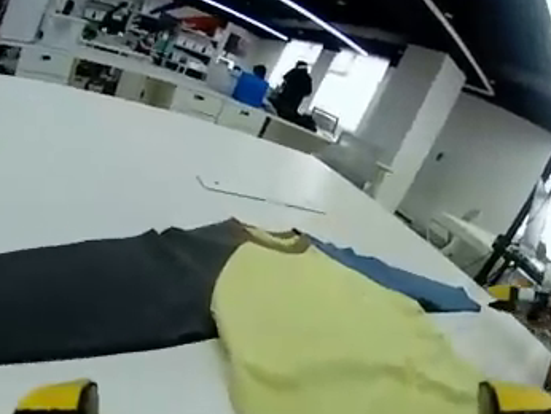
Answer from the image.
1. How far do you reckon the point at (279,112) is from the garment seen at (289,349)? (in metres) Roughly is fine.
2.9
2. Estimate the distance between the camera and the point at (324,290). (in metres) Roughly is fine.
0.4
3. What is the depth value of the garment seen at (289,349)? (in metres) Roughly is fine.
0.3
